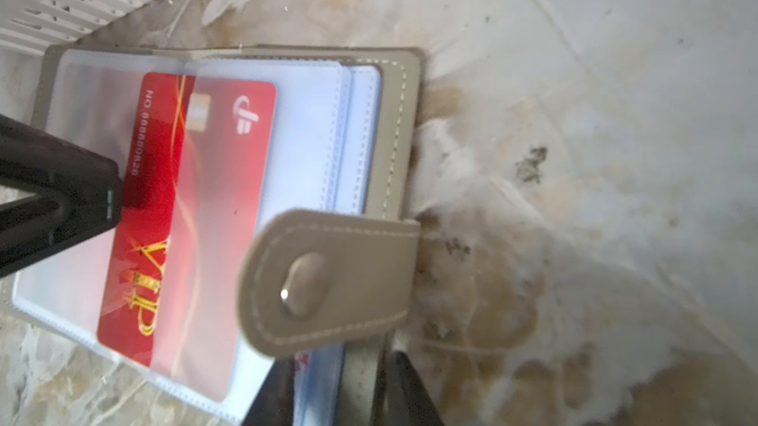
Question: After mirroring the image top-to-bottom, on which side of the gripper, left or right, would the red credit card seen at <194, 226> sit?
Answer: left

Question: To tow the red credit card seen at <194, 226> closer to the centre of the photo, which side of it should the rope be tied to, right or left?
Answer: right

